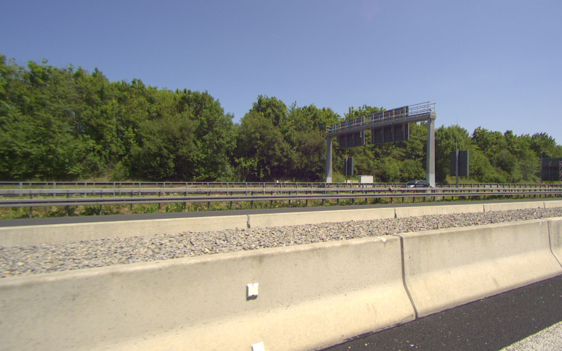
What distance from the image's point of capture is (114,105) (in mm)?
36559

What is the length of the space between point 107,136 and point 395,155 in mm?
44919

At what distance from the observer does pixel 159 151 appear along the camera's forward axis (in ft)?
120

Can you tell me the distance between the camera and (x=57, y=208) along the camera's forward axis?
15.2 metres

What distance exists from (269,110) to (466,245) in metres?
42.9

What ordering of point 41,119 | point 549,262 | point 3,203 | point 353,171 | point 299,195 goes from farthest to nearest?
point 353,171
point 41,119
point 299,195
point 3,203
point 549,262

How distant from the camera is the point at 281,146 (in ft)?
140

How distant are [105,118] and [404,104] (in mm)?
31761

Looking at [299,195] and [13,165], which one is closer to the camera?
[299,195]

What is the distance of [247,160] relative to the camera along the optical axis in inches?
1624

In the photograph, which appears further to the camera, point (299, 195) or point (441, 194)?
point (441, 194)

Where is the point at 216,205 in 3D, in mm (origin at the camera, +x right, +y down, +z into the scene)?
(-3903, 1770, 19483)

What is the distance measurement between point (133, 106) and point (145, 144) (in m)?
6.41

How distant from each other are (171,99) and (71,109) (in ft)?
36.0

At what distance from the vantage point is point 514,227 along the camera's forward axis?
4.66 metres

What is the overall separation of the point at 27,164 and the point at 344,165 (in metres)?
37.0

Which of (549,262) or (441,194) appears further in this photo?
(441,194)

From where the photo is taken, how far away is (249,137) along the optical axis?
4212cm

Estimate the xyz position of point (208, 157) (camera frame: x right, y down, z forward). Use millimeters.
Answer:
(-8818, -2126, 39396)

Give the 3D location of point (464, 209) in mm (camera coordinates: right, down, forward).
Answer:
(4855, 866, 8226)

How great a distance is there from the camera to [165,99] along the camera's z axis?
4063 centimetres

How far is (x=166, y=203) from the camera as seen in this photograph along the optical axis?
1840cm

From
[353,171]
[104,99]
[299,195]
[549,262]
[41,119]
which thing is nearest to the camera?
[549,262]
